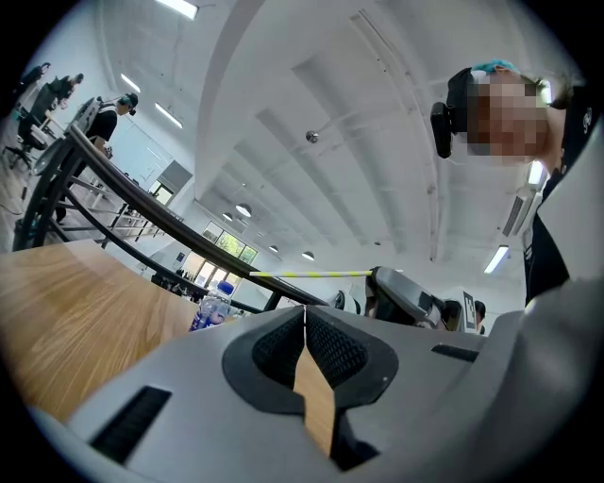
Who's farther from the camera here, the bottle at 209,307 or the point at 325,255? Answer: The point at 325,255
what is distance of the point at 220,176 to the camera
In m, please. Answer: 4.83 meters
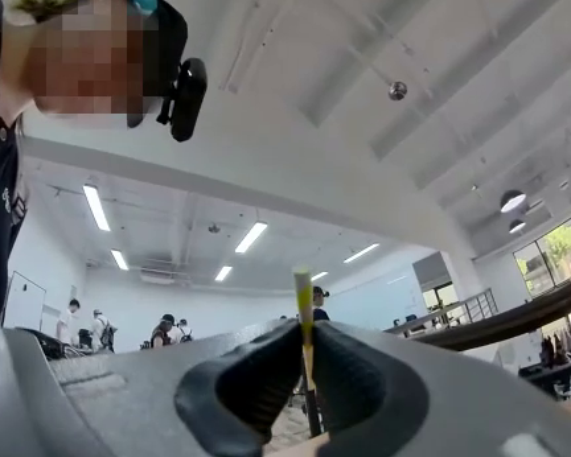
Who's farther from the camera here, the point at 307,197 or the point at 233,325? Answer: The point at 233,325
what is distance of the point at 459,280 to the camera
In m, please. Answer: 3.62 meters
